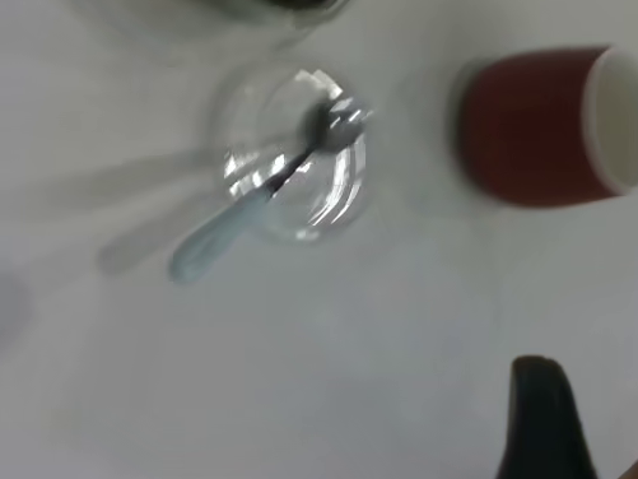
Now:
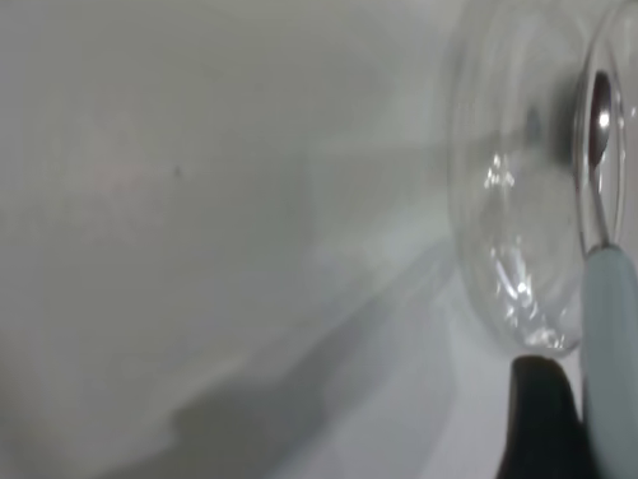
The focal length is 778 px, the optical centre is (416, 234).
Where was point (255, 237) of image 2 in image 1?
[98, 186]
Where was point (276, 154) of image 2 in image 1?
[107, 155]
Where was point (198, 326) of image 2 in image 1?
[73, 218]
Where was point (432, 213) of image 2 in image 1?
[211, 175]
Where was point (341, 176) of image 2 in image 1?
[146, 161]
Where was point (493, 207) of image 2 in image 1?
[263, 170]
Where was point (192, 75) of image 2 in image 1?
[63, 131]
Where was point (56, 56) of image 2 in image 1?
[9, 133]
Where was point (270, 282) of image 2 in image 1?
[108, 203]
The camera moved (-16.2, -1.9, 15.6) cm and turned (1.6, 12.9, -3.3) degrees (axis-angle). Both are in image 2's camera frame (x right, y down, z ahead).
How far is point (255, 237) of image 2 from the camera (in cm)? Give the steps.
Same point in image 1: (98, 186)
Lens distortion: small
With the camera's turn undone = (98, 186) rotated by (-1.6, -12.9, 3.3) degrees = (-127, 177)
Shift in x = -127 - 255 = -382 px
Pixels from centre = -127 - 416 = -543 px
Depth = (focal length * move right - pixels from centre * move ahead) / shift = (778 * (-16.2) - (-543) * 15.6) / (-382) = (-12603.6 - (-8470.8)) / (-382) = -4132.8 / (-382) = 10.8 cm
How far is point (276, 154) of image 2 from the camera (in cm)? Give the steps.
Same point in image 1: (107, 155)
Lens distortion: small
With the camera's turn undone = (107, 155) rotated by (-1.6, -12.9, 3.3) degrees = (-113, 143)
Shift in x = -113 - 276 = -389 px
Pixels from centre = -113 - 416 = -529 px
Depth = (focal length * move right - pixels from centre * move ahead) / shift = (778 * (-16.2) - (-529) * 15.6) / (-389) = (-12603.6 - (-8252.4)) / (-389) = -4351.2 / (-389) = 11.2 cm
